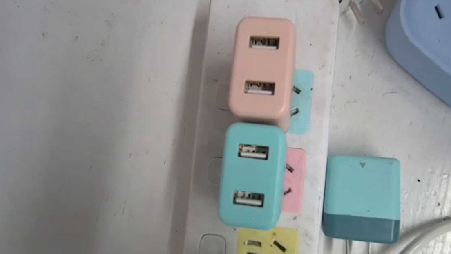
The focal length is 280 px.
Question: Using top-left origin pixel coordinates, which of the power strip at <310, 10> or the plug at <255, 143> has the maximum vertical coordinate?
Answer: the plug

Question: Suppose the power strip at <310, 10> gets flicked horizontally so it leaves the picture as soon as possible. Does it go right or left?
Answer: right

